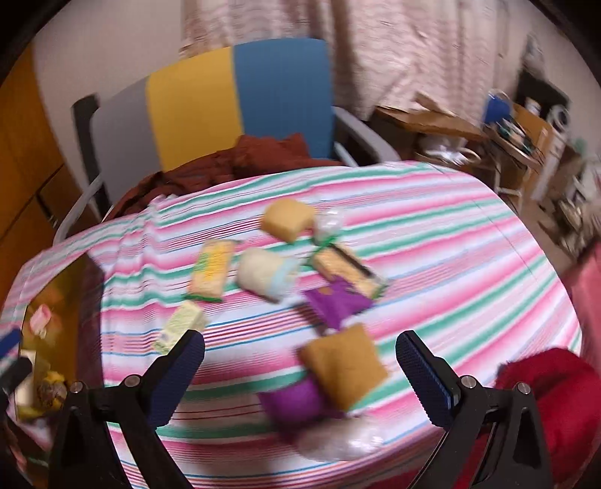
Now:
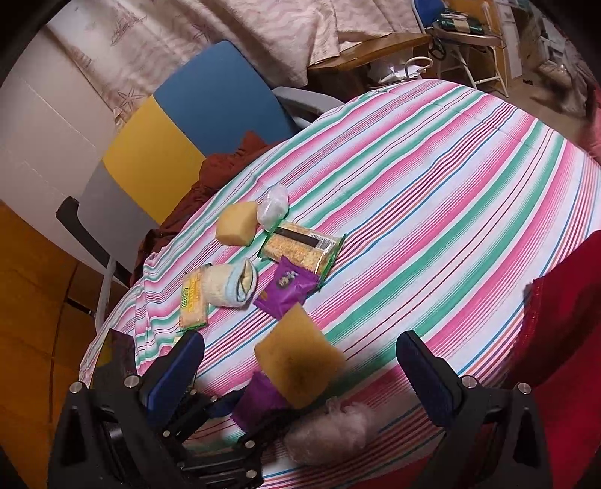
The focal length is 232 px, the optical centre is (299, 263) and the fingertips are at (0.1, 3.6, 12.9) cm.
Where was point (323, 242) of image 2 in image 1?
[375, 277]
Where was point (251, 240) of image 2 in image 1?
[294, 240]
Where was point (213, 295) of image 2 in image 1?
[253, 278]
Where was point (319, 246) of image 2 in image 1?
[372, 279]
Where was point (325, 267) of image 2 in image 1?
[372, 298]
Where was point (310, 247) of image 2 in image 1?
[364, 276]
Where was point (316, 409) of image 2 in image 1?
[344, 414]
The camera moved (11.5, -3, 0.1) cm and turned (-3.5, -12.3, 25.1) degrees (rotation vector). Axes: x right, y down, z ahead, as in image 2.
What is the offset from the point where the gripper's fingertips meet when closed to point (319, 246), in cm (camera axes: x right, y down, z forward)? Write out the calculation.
Match in image 1: (372, 279)
Lens distortion: small
With the camera's turn undone = (372, 279) rotated by (3.5, 12.3, -25.1) degrees = (427, 219)
Parallax in x = 427 - 319 = 108 px
Pixels from centre = 427 - 299 = 128 px
Depth = (focal length * move right - pixels from centre * move ahead) / parallax = (232 * 11.5 - 128 * 0.1) / 108 = (2668 - 12.8) / 108 = 2655.2 / 108 = 24.6 cm
Right of the camera = (x - centre x) * depth / focal length = (319 - 299) * 24.6 / 232 = 2.1 cm
Down from the camera = (y - centre y) * depth / focal length = (246 - 263) * 24.6 / 232 = -1.8 cm
Offset = (right, down, depth) - fingertips = (2.1, -1.8, 24.6) - (0.1, 3.6, 12.9) = (2.0, -5.4, 11.7) cm
Would the fingertips close on that exact spot? no
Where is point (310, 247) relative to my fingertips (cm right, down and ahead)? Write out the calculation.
Match in image 1: (364, 276)
Lens distortion: small
With the camera's turn undone = (364, 276) rotated by (3.5, 12.3, -25.1) degrees = (417, 220)
Parallax in x = 417 - 310 = 107 px
Pixels from centre = 417 - 299 = 118 px
Depth = (focal length * move right - pixels from centre * move ahead) / parallax = (232 * 11.5 - 118 * 0.1) / 107 = (2668 - 11.8) / 107 = 2656.2 / 107 = 24.8 cm
Right of the camera = (x - centre x) * depth / focal length = (310 - 299) * 24.8 / 232 = 1.2 cm
Down from the camera = (y - centre y) * depth / focal length = (247 - 263) * 24.8 / 232 = -1.7 cm
Offset = (right, down, depth) - fingertips = (1.2, -1.7, 24.8) - (0.1, 3.6, 12.9) = (1.1, -5.3, 11.9) cm
Would the fingertips close on that exact spot? no
